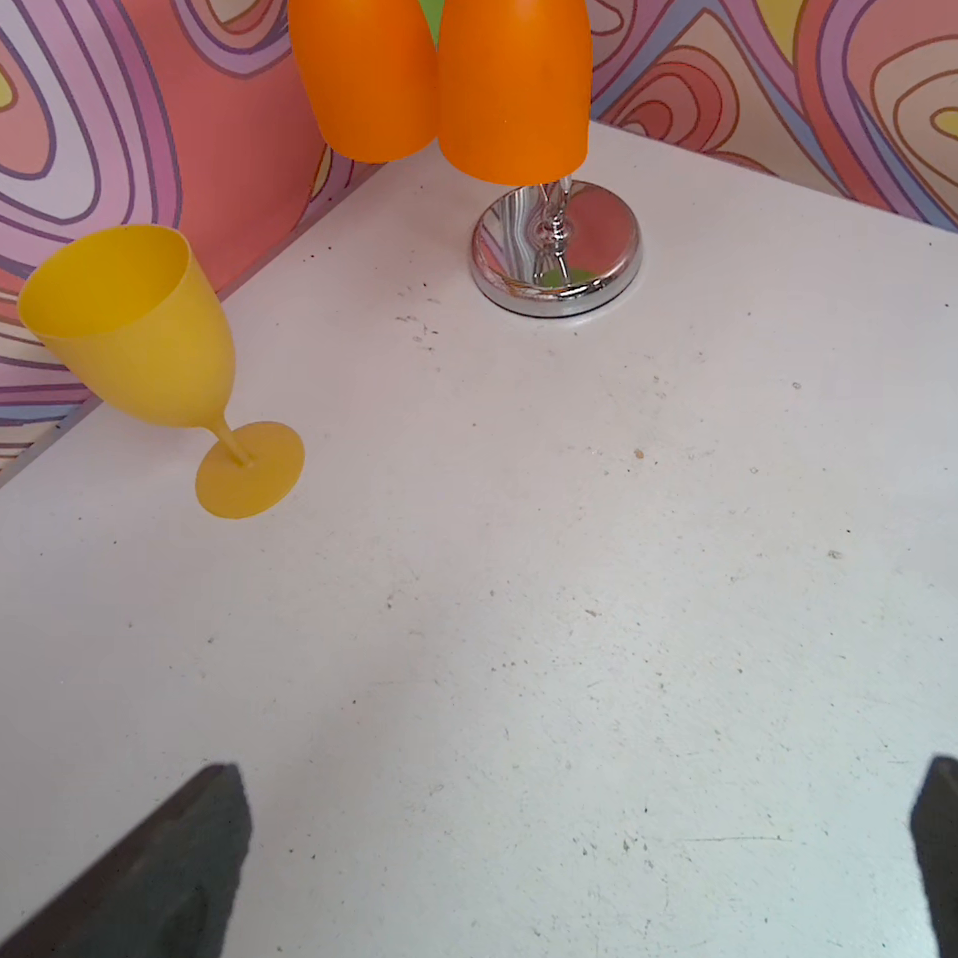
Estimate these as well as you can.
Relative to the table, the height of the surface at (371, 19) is 22 cm.
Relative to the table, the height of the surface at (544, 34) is 23 cm.
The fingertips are 28 cm off the table.
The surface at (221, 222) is 3 cm above the table.
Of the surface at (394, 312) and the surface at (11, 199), the surface at (394, 312) is lower.
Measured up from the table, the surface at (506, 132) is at 20 cm.
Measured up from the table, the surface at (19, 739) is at 0 cm.
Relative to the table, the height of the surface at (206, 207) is 5 cm.
